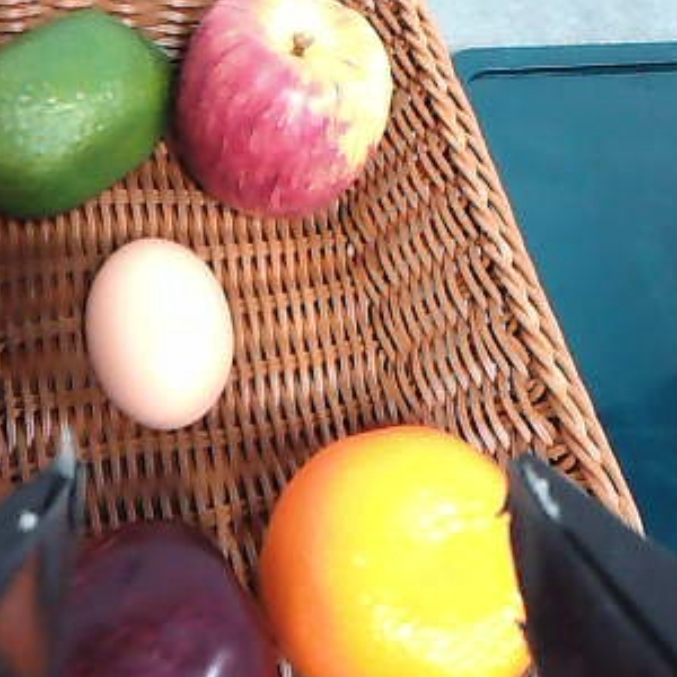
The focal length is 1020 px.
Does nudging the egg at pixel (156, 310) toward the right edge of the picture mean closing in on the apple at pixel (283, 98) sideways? Yes
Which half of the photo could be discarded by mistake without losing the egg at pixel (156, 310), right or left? Right
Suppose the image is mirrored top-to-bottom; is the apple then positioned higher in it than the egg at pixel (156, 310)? No
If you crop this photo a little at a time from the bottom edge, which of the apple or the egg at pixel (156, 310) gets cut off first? The egg
